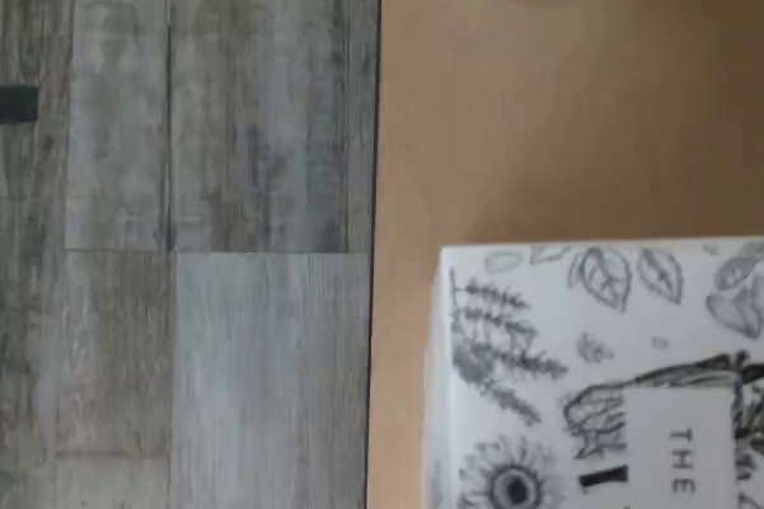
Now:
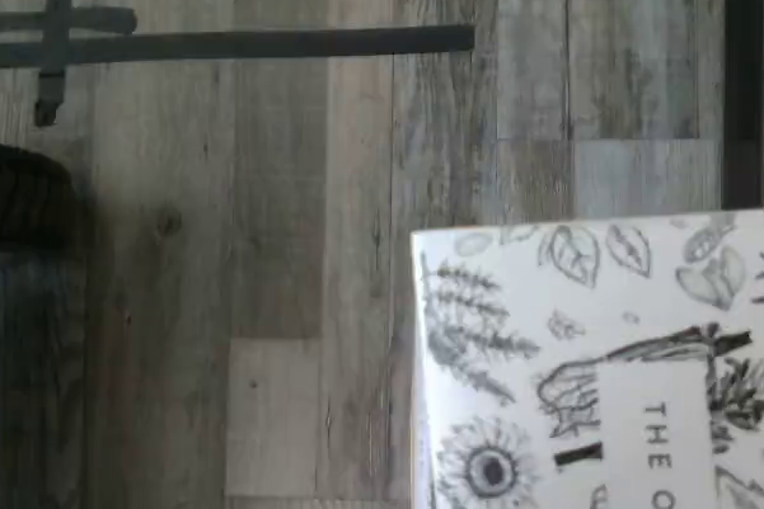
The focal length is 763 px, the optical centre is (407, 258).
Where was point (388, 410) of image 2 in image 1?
out of view
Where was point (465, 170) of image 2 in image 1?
[19, 294]
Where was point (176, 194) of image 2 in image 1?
out of view
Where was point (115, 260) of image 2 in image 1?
out of view
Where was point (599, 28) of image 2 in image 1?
[213, 95]
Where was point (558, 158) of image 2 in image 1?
[152, 277]
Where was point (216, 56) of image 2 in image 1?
out of view
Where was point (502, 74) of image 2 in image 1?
[76, 156]
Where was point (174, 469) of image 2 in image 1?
out of view
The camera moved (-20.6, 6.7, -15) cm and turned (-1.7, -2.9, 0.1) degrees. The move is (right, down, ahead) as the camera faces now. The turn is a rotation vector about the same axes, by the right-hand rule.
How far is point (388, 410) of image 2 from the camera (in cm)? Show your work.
Match in image 1: out of view, so can't triangulate
Estimated depth ≈ 52.3 cm
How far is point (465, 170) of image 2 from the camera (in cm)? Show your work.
Match in image 1: (19, 294)
Lens distortion: small
Without the rotation = (19, 294) rotated by (1.7, 2.9, -0.1) degrees = (67, 271)
Shift in x = 67 - 465 = -398 px
Pixels from centre = 67 - 407 = -340 px
Depth = (focal length · move right - pixels from centre · move ahead) / shift = (763 · (-20.6) - (-340) · (-15)) / (-398) = (-15717.8 - 5100) / (-398) = -20817.8 / (-398) = 52.3 cm
